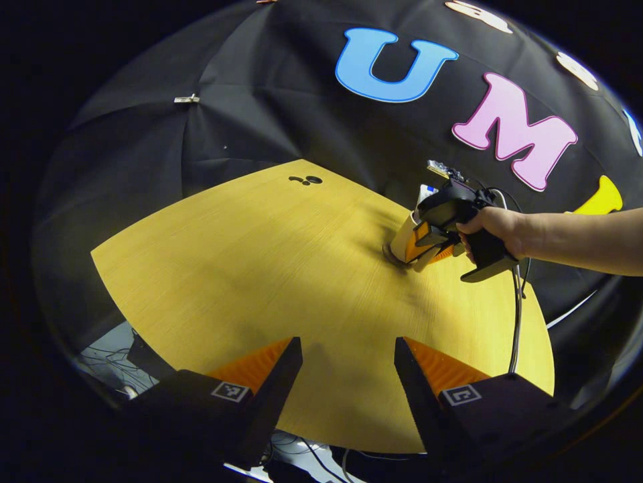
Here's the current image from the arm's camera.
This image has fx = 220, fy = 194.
Operator: Report the depth value at the spot at (240, 99). Roughly is fine. Write numbers in words.
Robot: Fifty-three centimetres.
Operator: please estimate depth for the spot at (528, 307)
Roughly is fine. Write numbers in words.
Robot: Forty-three centimetres.
Operator: Give the depth of the spot at (392, 231) relative to the camera. Roughly is fine. Write numbers in words.
Robot: Fifty-four centimetres.
Operator: Tell me how far into the scene the spot at (187, 234) sits, measured from the camera. Roughly is fine. Write numbers in words.
Robot: Thirty-two centimetres.
Operator: At what distance from the camera does the spot at (224, 131) appear? Roughly is fine. Write numbers in words.
Robot: Fifty-eight centimetres.
Operator: distance from camera to the spot at (355, 340)? Roughly is fine. Write numbers in words.
Robot: Twenty-six centimetres.
Operator: Now find how far the spot at (355, 340) is from the spot at (392, 231). Roughly is fine. Write numbers in words.
Robot: Thirty-seven centimetres.
Operator: What's the 3D distance the spot at (528, 307) to the spot at (187, 234)? Roughly is fine. Write numbers in words.
Robot: Ninety-five centimetres.
